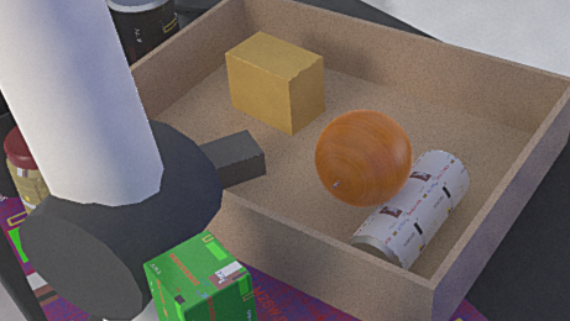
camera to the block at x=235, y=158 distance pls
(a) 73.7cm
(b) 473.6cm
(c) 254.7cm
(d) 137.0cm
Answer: (a)
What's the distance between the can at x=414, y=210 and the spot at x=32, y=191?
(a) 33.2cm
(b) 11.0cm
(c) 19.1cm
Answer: (a)
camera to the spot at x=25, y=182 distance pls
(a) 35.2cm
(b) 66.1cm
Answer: (b)
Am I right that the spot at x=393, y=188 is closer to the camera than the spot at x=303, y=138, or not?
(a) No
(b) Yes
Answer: (b)
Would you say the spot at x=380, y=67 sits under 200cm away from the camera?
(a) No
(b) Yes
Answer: (b)
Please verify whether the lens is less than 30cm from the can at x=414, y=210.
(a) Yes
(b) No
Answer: (b)
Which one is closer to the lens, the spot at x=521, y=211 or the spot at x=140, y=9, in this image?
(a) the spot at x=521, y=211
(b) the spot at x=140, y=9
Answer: (a)
